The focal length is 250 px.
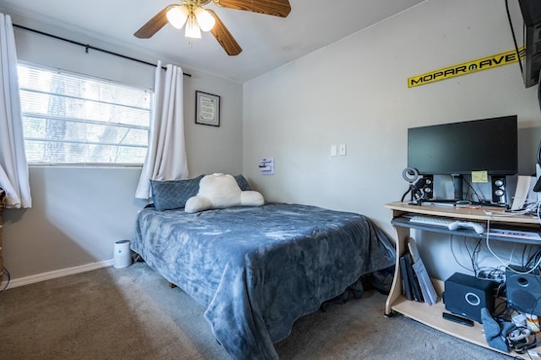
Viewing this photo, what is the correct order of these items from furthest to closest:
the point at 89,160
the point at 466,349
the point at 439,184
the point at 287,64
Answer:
the point at 287,64 > the point at 89,160 > the point at 439,184 > the point at 466,349

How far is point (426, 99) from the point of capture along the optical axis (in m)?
2.08

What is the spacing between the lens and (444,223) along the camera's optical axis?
154 cm

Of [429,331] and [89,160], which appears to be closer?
[429,331]

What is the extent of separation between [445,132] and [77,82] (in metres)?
3.39

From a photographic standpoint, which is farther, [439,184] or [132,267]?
[132,267]

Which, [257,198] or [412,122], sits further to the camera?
[257,198]

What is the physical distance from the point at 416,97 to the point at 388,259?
1.40m

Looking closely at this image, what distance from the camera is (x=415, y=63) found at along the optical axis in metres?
2.13

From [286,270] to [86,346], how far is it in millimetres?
1256

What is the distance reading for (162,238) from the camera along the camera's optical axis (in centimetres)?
211

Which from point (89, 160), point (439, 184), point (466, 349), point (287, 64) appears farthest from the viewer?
point (287, 64)

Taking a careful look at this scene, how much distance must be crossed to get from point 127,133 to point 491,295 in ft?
11.6

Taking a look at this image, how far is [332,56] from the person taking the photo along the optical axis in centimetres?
272

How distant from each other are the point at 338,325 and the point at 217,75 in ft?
11.0

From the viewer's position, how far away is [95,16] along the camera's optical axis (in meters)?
2.28

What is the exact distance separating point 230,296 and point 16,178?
226 centimetres

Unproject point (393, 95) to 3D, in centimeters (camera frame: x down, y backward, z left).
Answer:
(-77, -227, -112)

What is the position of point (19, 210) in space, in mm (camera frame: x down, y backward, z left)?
(276, -2255, 2264)

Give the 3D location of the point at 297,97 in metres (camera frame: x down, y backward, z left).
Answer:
(-1.02, -3.11, -0.33)

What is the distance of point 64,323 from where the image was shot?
5.51ft

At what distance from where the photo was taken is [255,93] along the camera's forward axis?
369 centimetres

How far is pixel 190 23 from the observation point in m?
1.81
